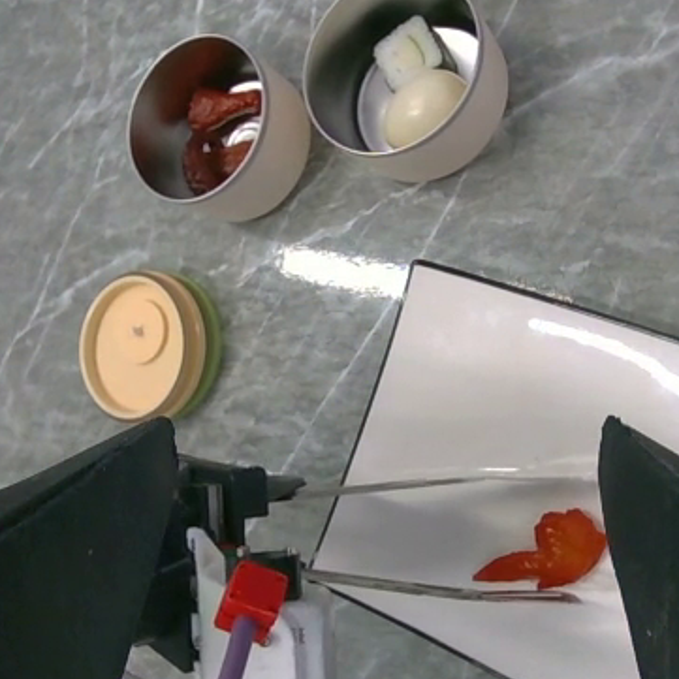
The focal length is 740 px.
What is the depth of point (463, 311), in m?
0.446
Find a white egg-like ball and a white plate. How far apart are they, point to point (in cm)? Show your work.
White egg-like ball: pixel (426, 100), depth ~ 44.3 cm
White plate: pixel (501, 377), depth ~ 43.8 cm
Offset across the image ~ 17.1 cm
Depth offset = 44.3 - 43.8 = 0.5 cm
Distance = sqrt(offset across the image**2 + depth offset**2) = sqrt(17.1**2 + 0.5**2) = 17.1 cm
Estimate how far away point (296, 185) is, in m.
0.527
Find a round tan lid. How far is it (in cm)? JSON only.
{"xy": [134, 335], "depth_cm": 54.0}
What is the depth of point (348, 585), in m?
0.443
